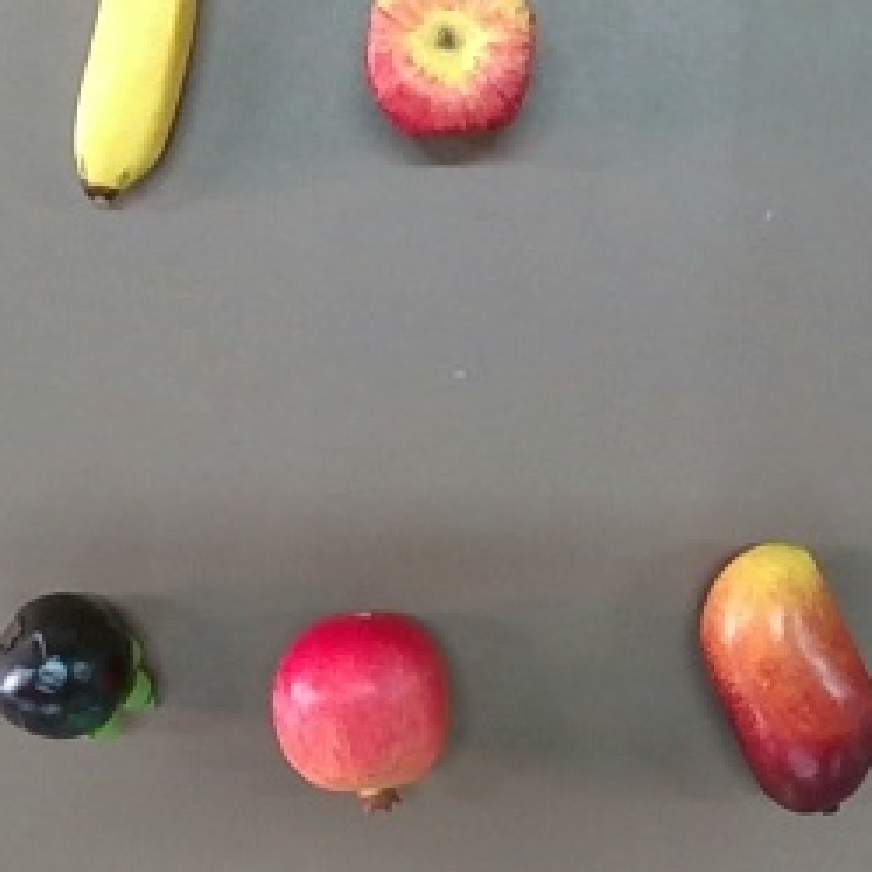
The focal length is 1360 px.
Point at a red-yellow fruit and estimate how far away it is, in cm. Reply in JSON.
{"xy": [789, 677], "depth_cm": 56.4}
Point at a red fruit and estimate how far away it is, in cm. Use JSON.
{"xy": [362, 688], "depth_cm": 55.7}
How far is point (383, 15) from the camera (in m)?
0.500
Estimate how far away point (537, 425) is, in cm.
59.2
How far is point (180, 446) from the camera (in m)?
0.598
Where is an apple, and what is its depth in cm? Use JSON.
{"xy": [453, 29], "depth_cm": 49.9}
